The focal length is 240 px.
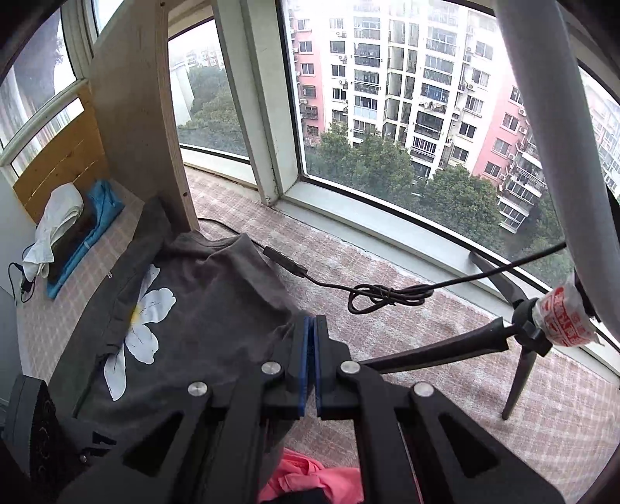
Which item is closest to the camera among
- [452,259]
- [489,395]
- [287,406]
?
[287,406]

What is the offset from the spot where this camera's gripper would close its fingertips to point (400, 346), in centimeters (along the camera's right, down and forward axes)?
(9.2, 5.4, 9.5)

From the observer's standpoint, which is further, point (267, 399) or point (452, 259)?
point (452, 259)

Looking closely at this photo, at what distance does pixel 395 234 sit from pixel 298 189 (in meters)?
0.159

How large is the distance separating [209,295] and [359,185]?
0.812ft

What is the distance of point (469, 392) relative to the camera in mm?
182

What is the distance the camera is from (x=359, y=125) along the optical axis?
0.825 feet

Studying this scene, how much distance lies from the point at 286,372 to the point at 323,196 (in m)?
0.294

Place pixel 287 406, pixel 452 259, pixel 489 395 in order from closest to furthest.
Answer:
pixel 287 406 < pixel 489 395 < pixel 452 259

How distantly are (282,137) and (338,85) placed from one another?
0.100 meters

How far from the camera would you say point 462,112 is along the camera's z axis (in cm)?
16.7

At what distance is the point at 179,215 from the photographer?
0.328 metres

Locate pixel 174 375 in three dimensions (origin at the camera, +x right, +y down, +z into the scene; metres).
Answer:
(-0.155, 0.132, 0.216)

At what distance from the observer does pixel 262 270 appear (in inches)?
11.22

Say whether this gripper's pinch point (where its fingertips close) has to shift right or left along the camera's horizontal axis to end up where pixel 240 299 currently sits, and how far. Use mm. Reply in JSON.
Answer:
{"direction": "left", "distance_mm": 82}

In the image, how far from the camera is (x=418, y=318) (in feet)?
0.786

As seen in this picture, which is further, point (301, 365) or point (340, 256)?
point (340, 256)

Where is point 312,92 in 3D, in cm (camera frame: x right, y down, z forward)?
(0.3, -20.3, 24.1)

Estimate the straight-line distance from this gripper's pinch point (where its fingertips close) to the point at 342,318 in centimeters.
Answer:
12.6

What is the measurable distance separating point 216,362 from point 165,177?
262 millimetres

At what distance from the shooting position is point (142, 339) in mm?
244

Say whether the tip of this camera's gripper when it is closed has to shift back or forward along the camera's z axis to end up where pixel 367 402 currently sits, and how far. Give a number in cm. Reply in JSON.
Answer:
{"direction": "back", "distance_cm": 6.6}

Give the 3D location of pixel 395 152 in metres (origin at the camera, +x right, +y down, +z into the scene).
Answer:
(0.103, -0.128, 0.254)

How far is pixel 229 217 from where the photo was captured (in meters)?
0.349

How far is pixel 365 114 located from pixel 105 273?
47.8 cm

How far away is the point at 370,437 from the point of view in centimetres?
4.9

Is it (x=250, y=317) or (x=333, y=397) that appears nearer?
(x=333, y=397)
